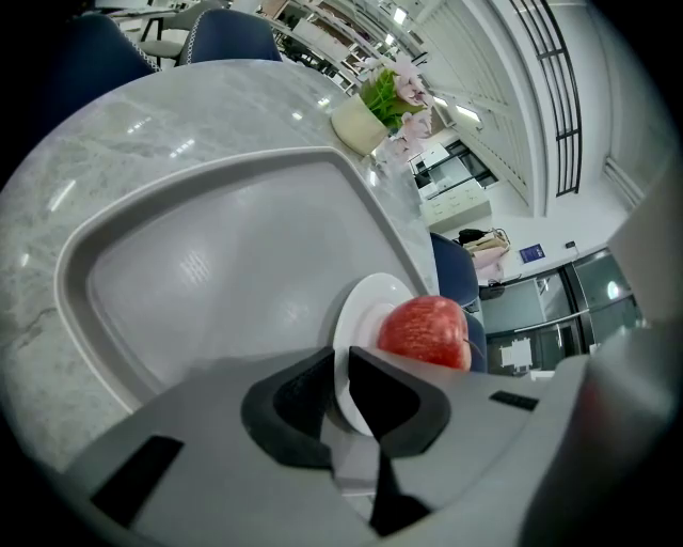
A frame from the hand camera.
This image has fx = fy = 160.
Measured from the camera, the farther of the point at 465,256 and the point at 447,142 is the point at 447,142.
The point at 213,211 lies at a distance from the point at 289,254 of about six centimetres.
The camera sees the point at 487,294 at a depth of two hundred eleven centimetres.
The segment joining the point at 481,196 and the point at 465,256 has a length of three hundred forty-eight centimetres.
